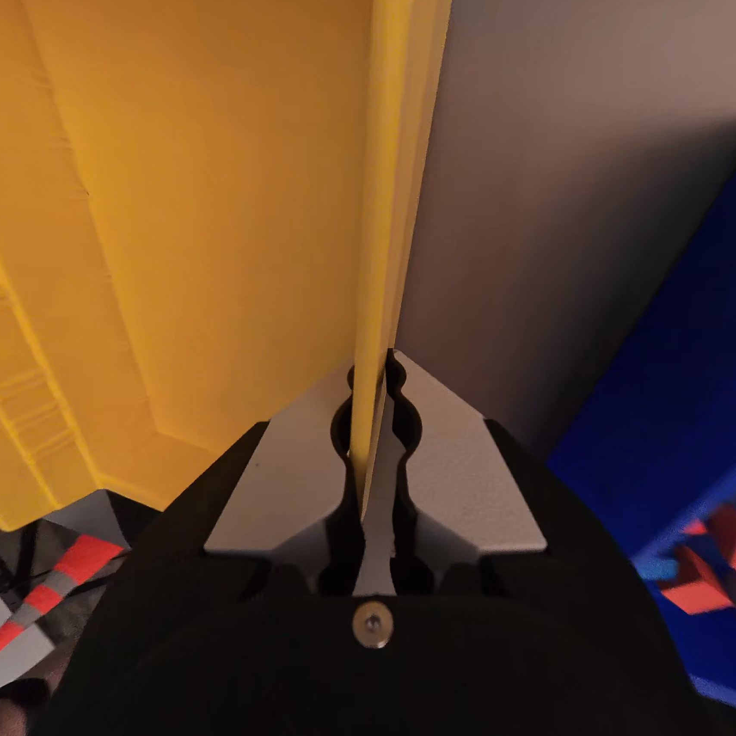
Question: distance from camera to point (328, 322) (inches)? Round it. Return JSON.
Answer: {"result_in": 7}

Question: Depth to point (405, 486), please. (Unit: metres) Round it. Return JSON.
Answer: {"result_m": 0.07}

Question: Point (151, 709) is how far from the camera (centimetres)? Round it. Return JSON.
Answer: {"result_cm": 4}

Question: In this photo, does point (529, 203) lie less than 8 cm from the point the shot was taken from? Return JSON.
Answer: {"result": false}

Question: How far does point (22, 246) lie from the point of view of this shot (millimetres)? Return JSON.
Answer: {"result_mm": 179}

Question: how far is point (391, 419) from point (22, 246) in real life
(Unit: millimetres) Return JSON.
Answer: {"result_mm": 213}

